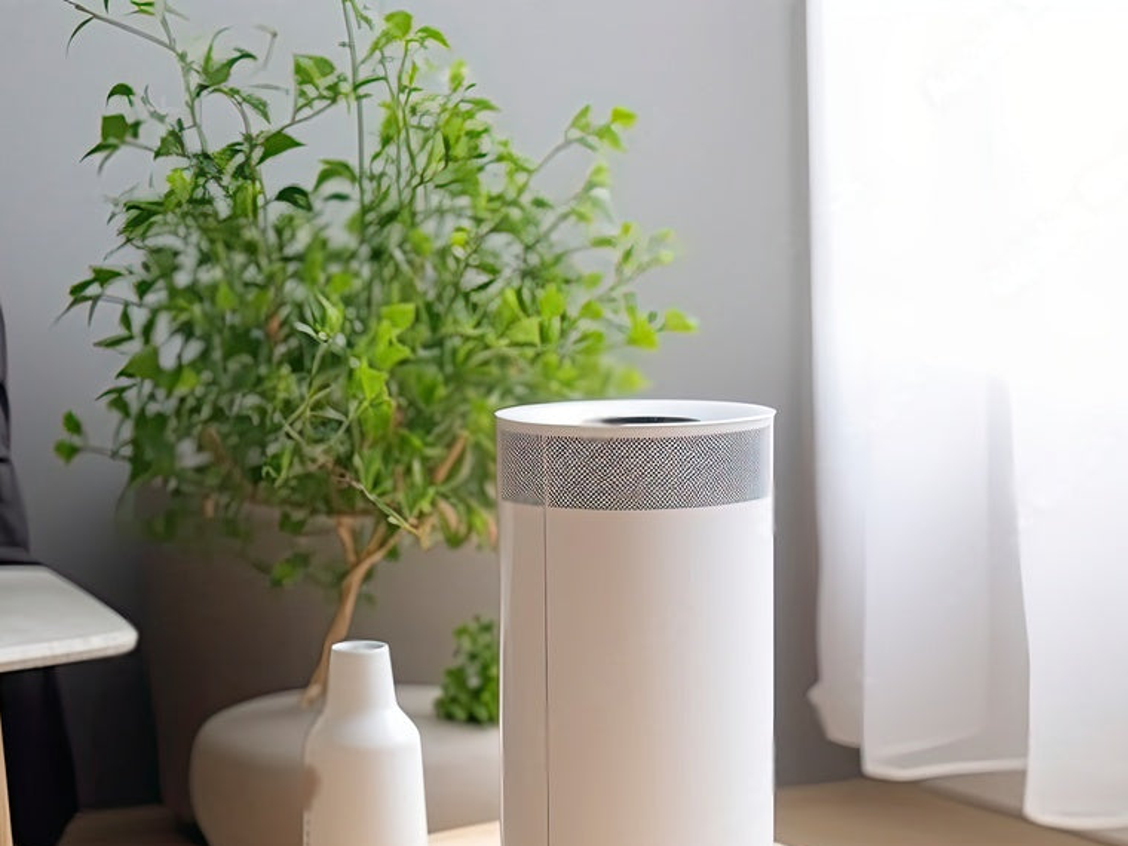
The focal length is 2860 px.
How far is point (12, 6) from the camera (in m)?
2.997
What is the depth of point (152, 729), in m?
3.181
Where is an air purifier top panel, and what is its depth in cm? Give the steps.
Position in the image: (635, 453)
Edge pixels: (499, 456), (772, 453)
Apparent span = sqrt((772 - 499)**2 + (456 - 453)**2) = 273 px
Actual span ~ 19.7 cm
Depth = focal length * actual span / apparent span = 2860 * 19.7 / 273 = 206.4 cm
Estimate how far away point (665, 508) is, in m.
2.052
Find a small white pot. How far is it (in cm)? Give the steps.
Position in the image: (273, 774)
Edge pixels: (190, 782), (499, 759)
Apparent span = sqrt((499 - 190)**2 + (782 - 759)**2) = 310 px
Actual span ~ 30.1 cm
Depth = focal length * actual span / apparent span = 2860 * 30.1 / 310 = 277.7 cm
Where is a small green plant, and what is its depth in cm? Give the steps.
Position in the image: (472, 676)
Edge pixels: (465, 720), (483, 616)
Apparent span = sqrt((483 - 465)**2 + (720 - 616)**2) = 106 px
Actual span ~ 10.5 cm
Depth = focal length * actual span / apparent span = 2860 * 10.5 / 106 = 283.3 cm
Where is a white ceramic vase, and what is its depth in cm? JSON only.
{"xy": [362, 791], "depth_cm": 220.7}
